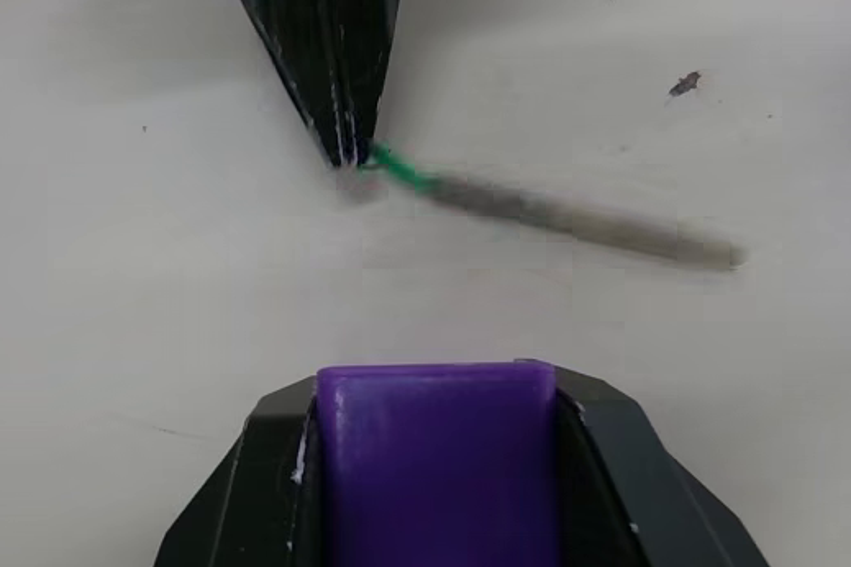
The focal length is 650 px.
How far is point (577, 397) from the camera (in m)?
0.078
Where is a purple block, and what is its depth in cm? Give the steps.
Location: (440, 485)
Opposite edges: (324, 492), (553, 484)
Apparent size = sqrt((553 - 324)**2 + (492 - 484)**2) = 229 px
Actual size ~ 2.8 cm
Distance = focal length * actual size / apparent size = 650 * 2.8 / 229 = 7.9 cm
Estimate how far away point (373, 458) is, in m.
0.077
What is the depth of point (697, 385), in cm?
10.3
